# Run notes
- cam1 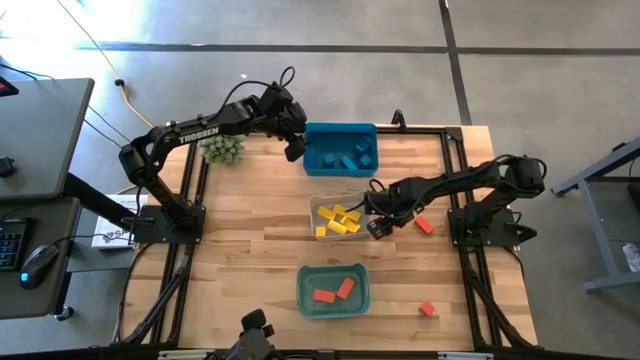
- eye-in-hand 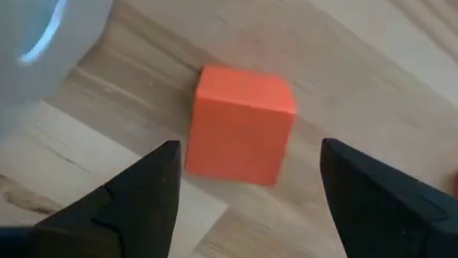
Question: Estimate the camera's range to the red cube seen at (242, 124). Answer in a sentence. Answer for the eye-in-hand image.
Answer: The red cube seen at (242, 124) has a depth from the camera of 0.108 m.

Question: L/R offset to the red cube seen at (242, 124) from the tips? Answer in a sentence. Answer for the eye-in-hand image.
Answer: In the left-right direction, the red cube seen at (242, 124) is displaced from the claw by 0.004 m left.

